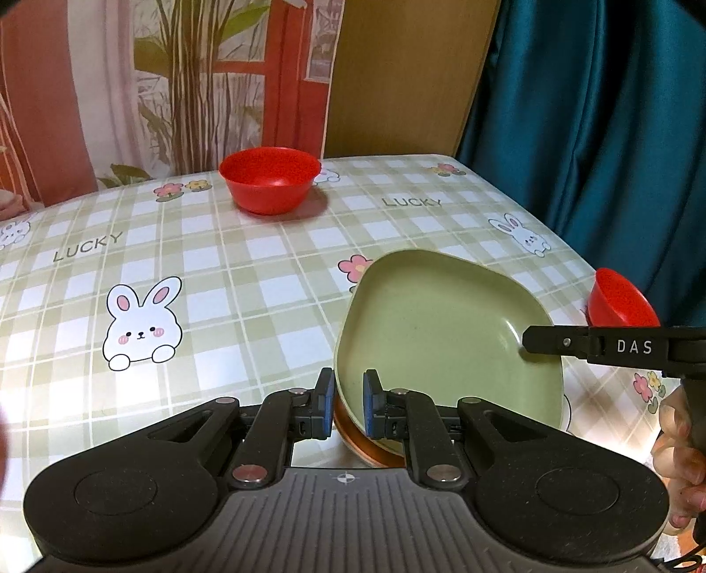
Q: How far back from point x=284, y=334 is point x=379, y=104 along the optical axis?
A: 250 mm.
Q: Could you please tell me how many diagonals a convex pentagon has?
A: A convex pentagon has five diagonals.
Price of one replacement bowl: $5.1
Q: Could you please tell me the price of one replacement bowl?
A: One replacement bowl costs $5.1.
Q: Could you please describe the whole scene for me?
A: A black gripper reaches over a table covered with a green and white checked cloth decorated with rabbits and flowers. A pale green dish is tilted up in front of the gripper, and red bowls sit farther back and to the right. Behind the table are a printed backdrop, a plain brown panel and a teal curtain.
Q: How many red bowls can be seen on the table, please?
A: Two red bowls
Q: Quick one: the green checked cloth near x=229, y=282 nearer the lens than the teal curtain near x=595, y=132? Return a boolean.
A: True
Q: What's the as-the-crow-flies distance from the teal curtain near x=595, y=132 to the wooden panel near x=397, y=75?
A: 362 mm.
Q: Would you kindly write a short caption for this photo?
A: A black gripper works beside a tilted green dish on a rabbit-patterned tablecloth.
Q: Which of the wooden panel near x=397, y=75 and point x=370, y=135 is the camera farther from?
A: Point x=370, y=135.
